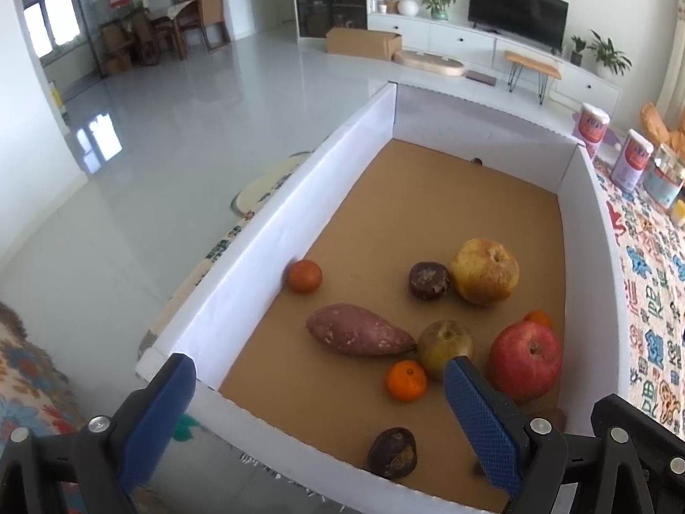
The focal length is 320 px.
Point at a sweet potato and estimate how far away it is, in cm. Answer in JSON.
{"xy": [358, 338], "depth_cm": 23.4}
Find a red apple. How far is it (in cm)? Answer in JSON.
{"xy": [524, 362], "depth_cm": 18.8}
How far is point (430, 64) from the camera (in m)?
2.05
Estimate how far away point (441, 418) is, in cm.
22.0
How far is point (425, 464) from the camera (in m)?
0.20
